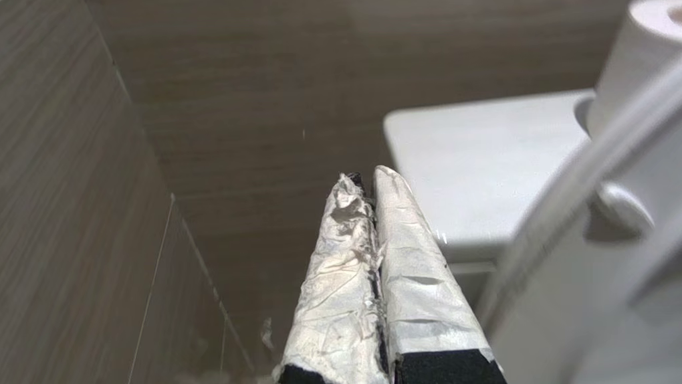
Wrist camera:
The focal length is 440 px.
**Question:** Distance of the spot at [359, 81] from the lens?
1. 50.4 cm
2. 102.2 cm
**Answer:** 1

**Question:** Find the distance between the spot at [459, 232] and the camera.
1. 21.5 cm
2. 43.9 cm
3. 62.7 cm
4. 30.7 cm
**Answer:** 4

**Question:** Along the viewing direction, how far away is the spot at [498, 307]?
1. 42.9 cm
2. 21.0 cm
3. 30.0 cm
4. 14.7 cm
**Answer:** 3

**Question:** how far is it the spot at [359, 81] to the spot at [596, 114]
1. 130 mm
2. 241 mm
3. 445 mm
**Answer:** 2

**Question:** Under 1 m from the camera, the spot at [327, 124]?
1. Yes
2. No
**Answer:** 1

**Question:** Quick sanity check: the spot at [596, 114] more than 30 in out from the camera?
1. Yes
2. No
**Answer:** 2

